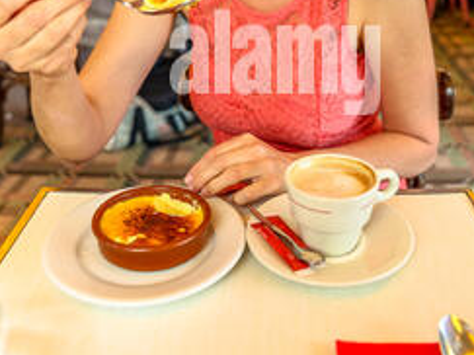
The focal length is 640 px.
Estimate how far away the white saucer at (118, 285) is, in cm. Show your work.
Edges: (46, 239), (243, 255)
Real size ≈ 26.0 cm
Apparent size = sqrt((243 - 46)^2 + (255 - 239)^2) = 198 px
Distance from the camera = focal length * real size / apparent size = 640 * 26.0 / 198 = 84.0 cm
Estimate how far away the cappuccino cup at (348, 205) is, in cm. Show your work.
Edges: (284, 186), (399, 186)
Real size ≈ 15.7 cm
Apparent size = 399 - 284 = 115 px
Distance from the camera = focal length * real size / apparent size = 640 * 15.7 / 115 = 87.4 cm
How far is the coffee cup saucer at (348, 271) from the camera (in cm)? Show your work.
Edges: (246, 241), (415, 247)
Real size ≈ 23.1 cm
Apparent size = sqrt((415 - 246)^2 + (247 - 241)^2) = 169 px
Distance from the camera = focal length * real size / apparent size = 640 * 23.1 / 169 = 87.5 cm
